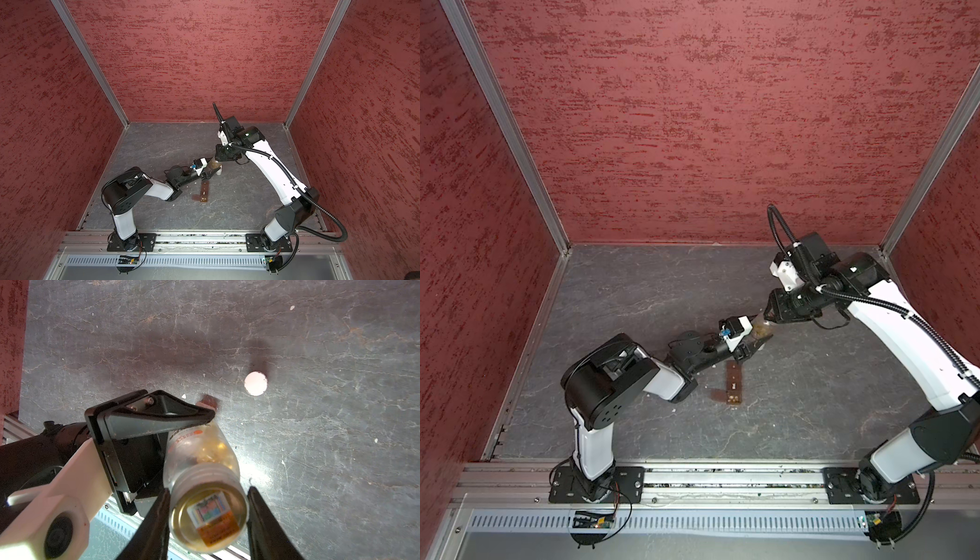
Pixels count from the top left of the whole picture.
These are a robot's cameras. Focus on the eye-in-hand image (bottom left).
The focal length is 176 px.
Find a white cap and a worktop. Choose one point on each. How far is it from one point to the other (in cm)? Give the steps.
White cap: pixel (255, 383), depth ≈ 24.6 cm
Worktop: pixel (337, 328), depth ≈ 27.2 cm
Difference across the image ≈ 15.8 cm
Depth difference = 27.2 − 24.6 = 2.6 cm
Distance = √(difference across the image² + depth difference²) = √(15.8² + 2.6²) = 16.0 cm
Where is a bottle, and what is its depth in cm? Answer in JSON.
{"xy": [201, 447], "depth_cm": 10.8}
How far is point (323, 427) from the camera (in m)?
0.29
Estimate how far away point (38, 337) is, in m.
0.47
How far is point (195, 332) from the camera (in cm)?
34.2
